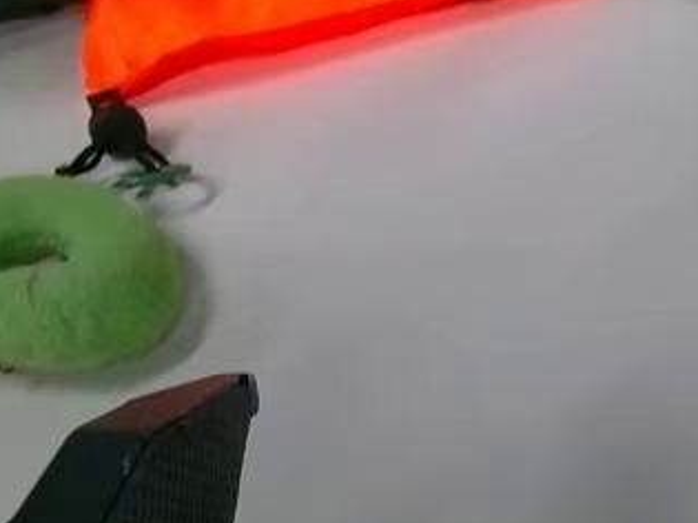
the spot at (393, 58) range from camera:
0.315 metres
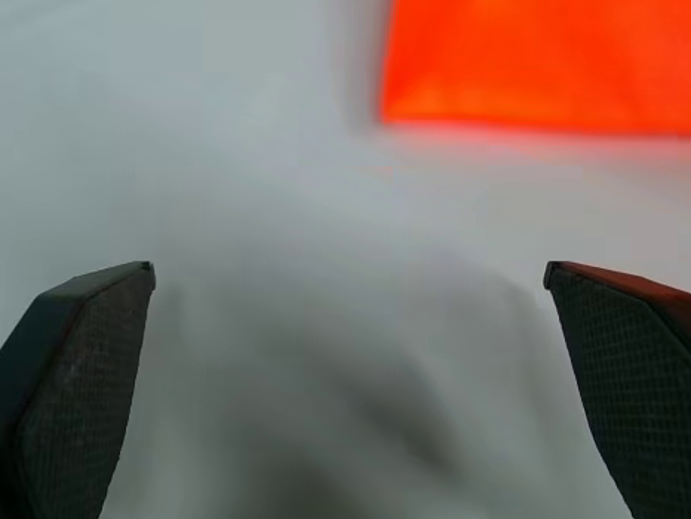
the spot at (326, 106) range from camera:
0.148 metres
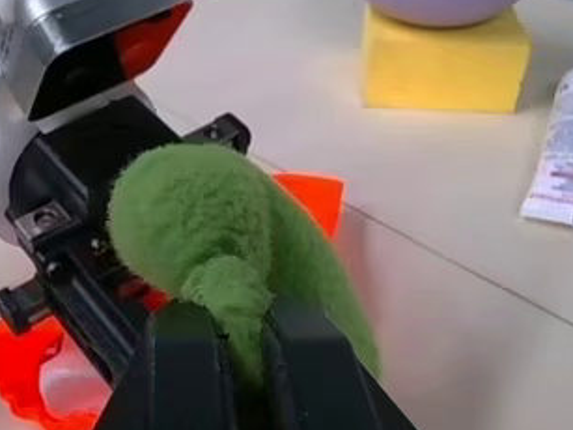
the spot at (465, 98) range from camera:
0.524 metres
